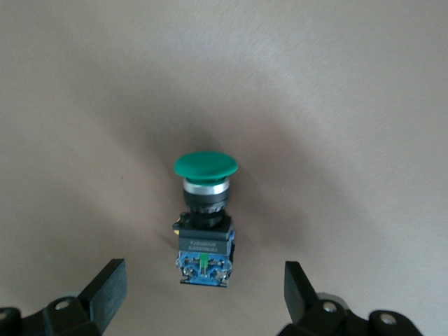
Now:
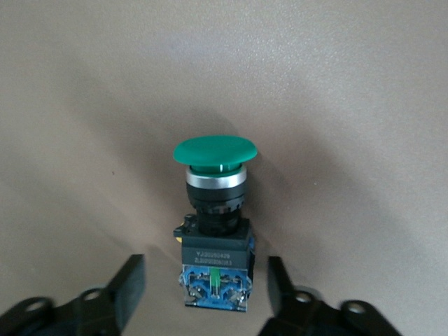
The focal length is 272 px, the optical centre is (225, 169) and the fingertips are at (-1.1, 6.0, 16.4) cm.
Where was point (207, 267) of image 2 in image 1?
[198, 253]
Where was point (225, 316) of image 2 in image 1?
[211, 290]
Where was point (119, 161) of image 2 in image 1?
[122, 158]
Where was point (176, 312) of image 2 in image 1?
[173, 286]
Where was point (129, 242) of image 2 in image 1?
[133, 229]
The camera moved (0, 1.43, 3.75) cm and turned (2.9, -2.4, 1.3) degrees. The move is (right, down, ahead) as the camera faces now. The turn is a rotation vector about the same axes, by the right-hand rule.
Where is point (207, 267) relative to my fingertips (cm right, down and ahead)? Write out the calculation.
Same point in image 1: (198, 253)
Lens distortion: small
Corrected for the turn = (198, 253) rotated by (-2.9, 2.4, -1.3) degrees = (211, 269)
Shift in x = 211 - 207 = 4 px, too small to triangulate
Depth ~ 13.0 cm
Right of the camera = (x - centre x) * depth / focal length = (207 - 225) * 13.0 / 272 = -0.9 cm
Down from the camera = (y - centre y) * depth / focal length = (267 - 169) * 13.0 / 272 = 4.7 cm
Offset = (right, down, depth) - fingertips = (-0.9, 4.7, 13.0) - (-1.1, 6.0, 16.4) = (0.2, -1.3, -3.4) cm
Between the fingers? maybe
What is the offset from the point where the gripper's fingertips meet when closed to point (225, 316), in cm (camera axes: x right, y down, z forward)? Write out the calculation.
Same point in image 1: (211, 290)
Lens distortion: small
Corrected for the turn = (211, 290) rotated by (-2.9, 2.4, -1.3) degrees = (225, 307)
Shift in y = 307 - 316 = -9 px, too small to triangulate
Depth ~ 16.7 cm
Right of the camera ~ 0.0 cm
Down from the camera ~ 9.2 cm
Offset = (right, down, depth) - fingertips = (0.0, 9.2, 16.7) - (-1.1, 6.0, 16.4) = (1.1, 3.2, 0.3) cm
Between the fingers? no
